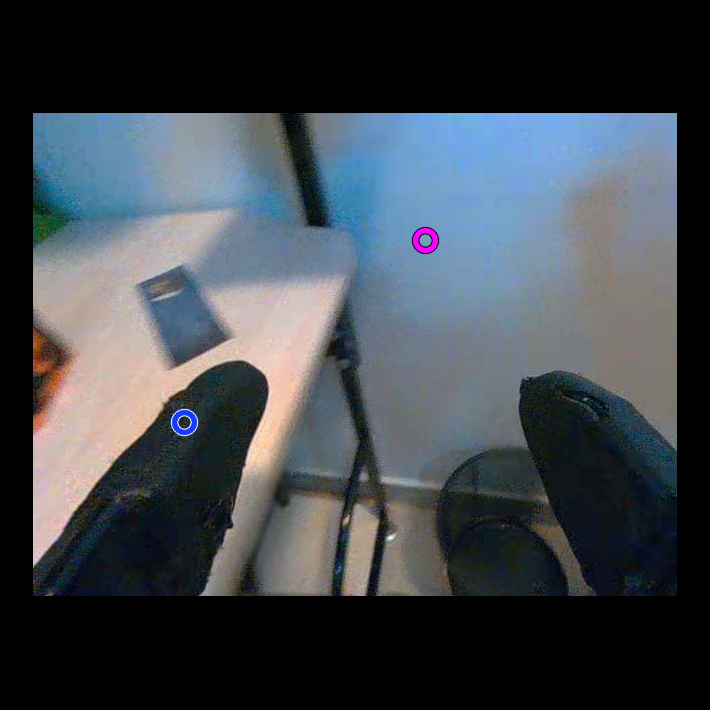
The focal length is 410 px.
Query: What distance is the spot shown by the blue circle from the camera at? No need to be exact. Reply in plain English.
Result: The estimated depth of the spot shown by the blue circle from the camera is 7 cm.
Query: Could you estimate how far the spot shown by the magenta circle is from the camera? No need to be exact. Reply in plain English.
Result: The distance from the camera to the spot shown by the magenta circle is 46 cm.
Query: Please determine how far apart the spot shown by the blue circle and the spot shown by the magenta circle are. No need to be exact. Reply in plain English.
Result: distance from the spot shown by the blue circle to the spot shown by the magenta circle is roughly 43 cm
